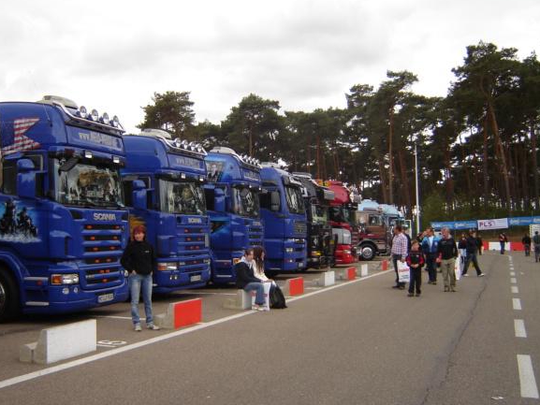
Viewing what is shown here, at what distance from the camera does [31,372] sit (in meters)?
6.33

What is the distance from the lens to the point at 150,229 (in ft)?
41.1

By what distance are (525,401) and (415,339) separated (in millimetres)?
3217

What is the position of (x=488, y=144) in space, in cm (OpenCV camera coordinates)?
(2332, -618, 6018)

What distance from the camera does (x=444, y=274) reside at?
15.7 m

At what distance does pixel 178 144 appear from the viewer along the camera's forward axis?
13458mm

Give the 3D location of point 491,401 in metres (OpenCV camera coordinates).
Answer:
(2.07, 1.86, 5.23)

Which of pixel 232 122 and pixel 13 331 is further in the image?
pixel 232 122

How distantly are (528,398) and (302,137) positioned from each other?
5937 centimetres

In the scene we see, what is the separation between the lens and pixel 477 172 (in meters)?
67.0

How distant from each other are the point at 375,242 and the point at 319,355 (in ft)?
94.6

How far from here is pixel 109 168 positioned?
10.7 metres

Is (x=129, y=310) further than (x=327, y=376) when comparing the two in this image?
Yes

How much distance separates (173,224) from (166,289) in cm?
146

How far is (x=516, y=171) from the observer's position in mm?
65370

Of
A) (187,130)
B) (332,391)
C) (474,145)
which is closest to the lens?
(332,391)

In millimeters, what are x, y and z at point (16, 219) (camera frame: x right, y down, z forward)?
(-4345, 288, 9501)

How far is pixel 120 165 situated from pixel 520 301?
379 inches

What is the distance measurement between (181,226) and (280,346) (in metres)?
5.66

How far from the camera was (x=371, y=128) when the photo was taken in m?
58.9

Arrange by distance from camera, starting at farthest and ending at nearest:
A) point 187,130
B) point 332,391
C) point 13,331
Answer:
point 187,130 > point 13,331 > point 332,391

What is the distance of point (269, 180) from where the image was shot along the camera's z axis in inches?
771

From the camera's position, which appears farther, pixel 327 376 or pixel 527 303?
pixel 527 303
